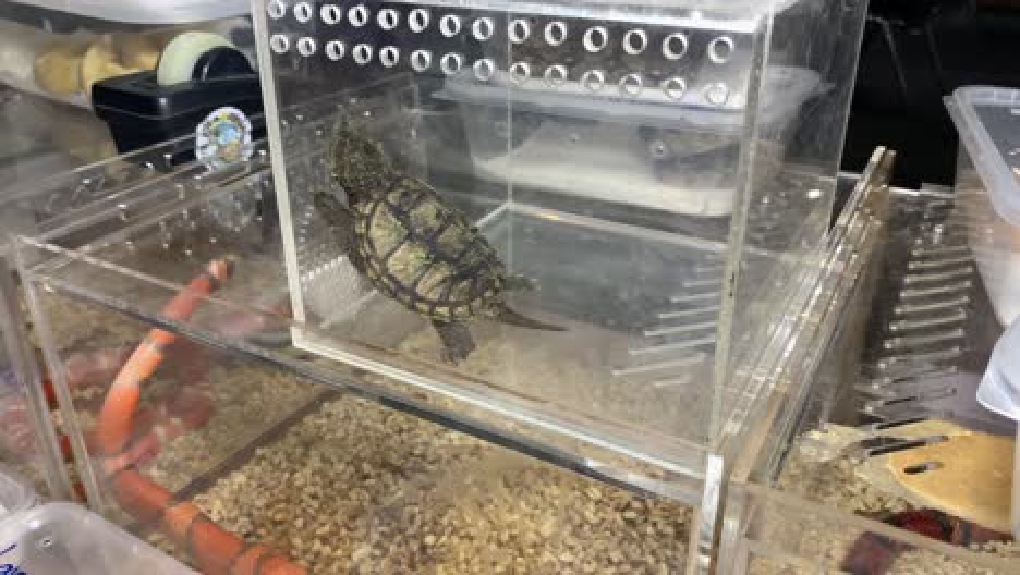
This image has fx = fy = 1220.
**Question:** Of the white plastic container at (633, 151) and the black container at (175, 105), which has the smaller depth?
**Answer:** The white plastic container

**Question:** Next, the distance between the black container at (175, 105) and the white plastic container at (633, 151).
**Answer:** 0.379m

